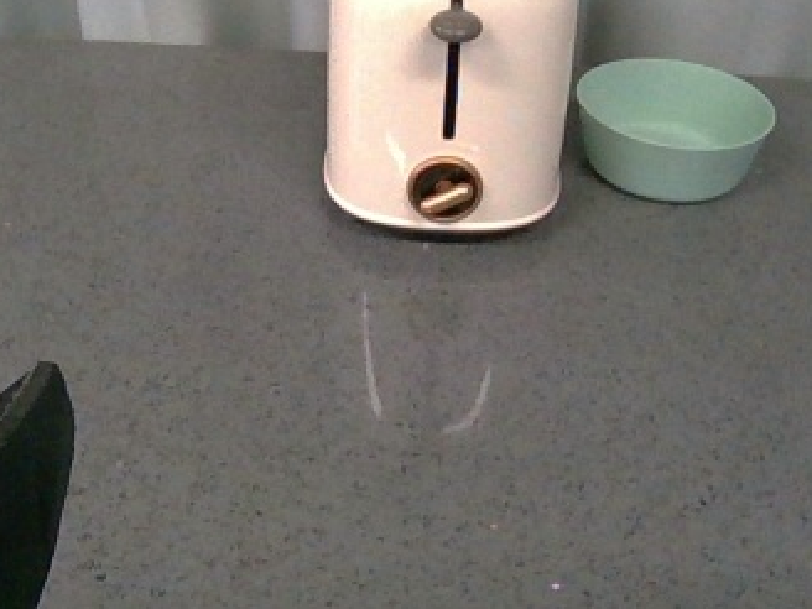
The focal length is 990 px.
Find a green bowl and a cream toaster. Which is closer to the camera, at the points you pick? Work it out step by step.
Green bowl: at (657, 157), depth ≈ 57.0 cm
Cream toaster: at (454, 21), depth ≈ 46.0 cm
Compare the depths: 46.0 < 57.0
Closer to the camera: cream toaster
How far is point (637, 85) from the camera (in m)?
0.663
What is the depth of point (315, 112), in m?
0.696
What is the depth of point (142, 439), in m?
0.426
